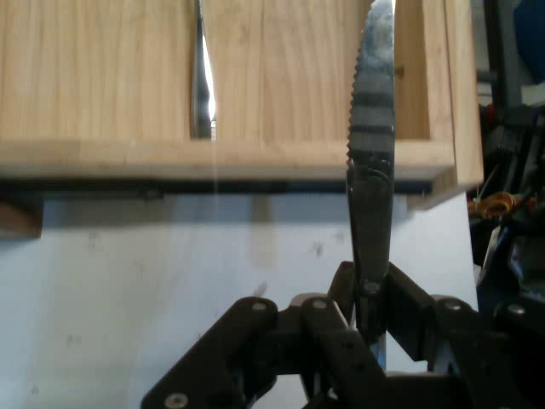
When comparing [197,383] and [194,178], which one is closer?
[197,383]

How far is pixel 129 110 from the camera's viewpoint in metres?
0.41

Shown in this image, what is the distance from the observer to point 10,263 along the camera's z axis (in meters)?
0.41

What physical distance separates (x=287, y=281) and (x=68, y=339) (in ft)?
0.57

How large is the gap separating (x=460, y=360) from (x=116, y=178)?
0.27 metres

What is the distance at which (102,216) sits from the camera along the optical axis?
1.367ft

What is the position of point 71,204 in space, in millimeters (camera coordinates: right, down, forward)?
(-163, 1, 418)

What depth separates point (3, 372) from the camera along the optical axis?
38.8 cm

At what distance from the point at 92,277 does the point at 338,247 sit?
0.646ft

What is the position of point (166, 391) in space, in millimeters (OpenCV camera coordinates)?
(-21, 37, 103)

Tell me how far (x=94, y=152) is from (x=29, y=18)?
0.595 ft

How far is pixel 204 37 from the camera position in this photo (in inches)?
16.52

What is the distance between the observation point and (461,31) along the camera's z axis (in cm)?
33.6

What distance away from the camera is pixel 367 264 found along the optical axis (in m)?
0.17

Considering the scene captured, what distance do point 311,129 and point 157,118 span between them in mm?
122

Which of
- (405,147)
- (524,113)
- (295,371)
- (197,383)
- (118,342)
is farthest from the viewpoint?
(524,113)

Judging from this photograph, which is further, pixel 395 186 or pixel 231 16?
pixel 231 16

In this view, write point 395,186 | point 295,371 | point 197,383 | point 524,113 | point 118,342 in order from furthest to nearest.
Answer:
point 524,113, point 118,342, point 395,186, point 295,371, point 197,383

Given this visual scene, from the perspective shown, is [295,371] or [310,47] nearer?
[295,371]

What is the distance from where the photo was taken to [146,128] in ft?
1.33

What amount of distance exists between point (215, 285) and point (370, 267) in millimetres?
257

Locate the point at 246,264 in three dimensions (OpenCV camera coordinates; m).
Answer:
(-0.021, 0.049, 0.414)

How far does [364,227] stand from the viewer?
6.62 inches
